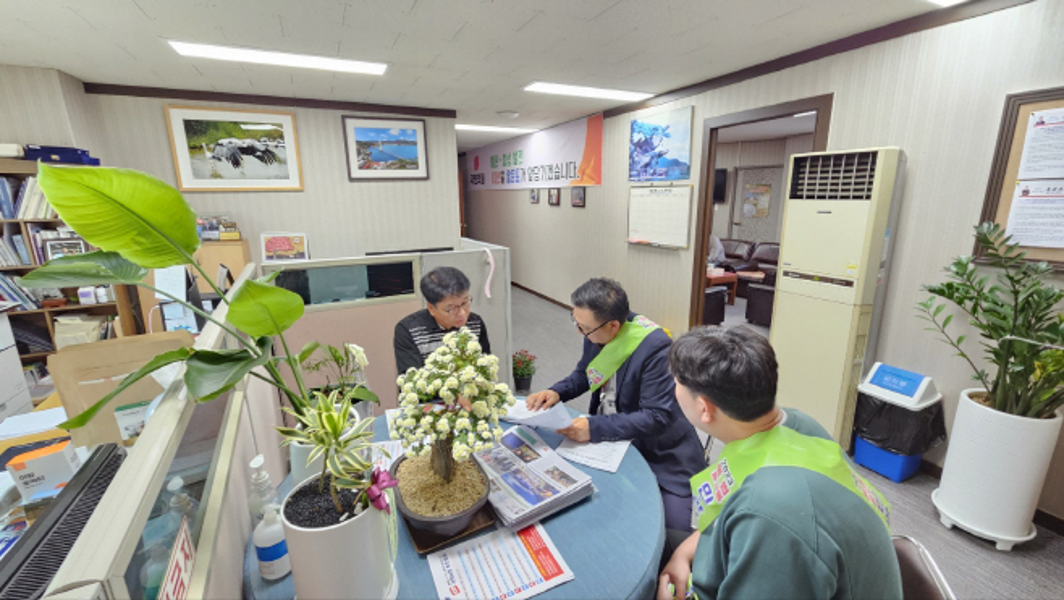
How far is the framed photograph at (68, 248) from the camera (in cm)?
326.4
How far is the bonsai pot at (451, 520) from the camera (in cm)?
100.4
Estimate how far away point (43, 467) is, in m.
1.147
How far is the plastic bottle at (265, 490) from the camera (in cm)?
101.5
